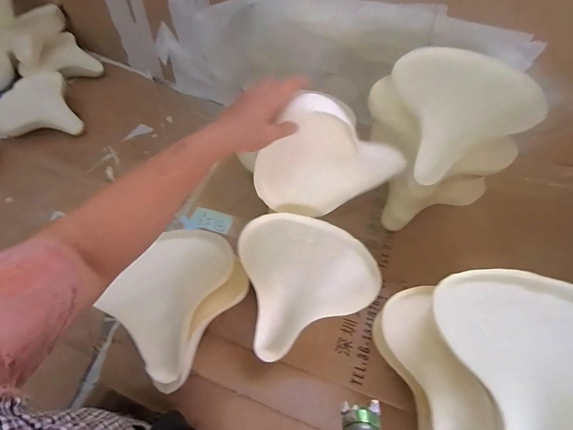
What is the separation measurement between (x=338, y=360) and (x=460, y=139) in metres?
0.450

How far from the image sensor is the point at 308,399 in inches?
21.01

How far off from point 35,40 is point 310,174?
119.7 centimetres

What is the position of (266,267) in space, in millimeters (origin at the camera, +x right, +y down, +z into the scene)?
(-36, 97, 578)

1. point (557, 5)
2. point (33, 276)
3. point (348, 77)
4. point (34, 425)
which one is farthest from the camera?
point (348, 77)

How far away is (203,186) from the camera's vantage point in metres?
0.808

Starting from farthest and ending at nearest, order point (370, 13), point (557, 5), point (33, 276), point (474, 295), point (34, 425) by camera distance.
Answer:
point (370, 13), point (557, 5), point (474, 295), point (33, 276), point (34, 425)

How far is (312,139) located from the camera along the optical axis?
17.76 inches

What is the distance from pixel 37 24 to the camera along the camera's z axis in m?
1.077

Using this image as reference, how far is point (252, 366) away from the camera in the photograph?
1.894 feet

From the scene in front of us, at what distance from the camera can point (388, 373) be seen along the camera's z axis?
0.572 metres

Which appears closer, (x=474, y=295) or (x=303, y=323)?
(x=474, y=295)

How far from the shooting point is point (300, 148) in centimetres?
46.3

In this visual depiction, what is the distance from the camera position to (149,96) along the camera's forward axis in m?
1.072

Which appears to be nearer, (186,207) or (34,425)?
(34,425)

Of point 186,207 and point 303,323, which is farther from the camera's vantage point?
point 186,207

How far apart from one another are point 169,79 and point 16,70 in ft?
1.568

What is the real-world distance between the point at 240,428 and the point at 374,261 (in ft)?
1.225

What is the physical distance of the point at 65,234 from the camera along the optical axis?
323 millimetres

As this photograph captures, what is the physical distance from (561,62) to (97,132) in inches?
47.24

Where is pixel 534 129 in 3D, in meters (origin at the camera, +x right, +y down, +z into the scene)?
(0.552, -0.189, 0.690)

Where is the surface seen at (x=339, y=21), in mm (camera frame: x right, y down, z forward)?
(121, -443, 712)

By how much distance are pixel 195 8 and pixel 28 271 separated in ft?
2.811
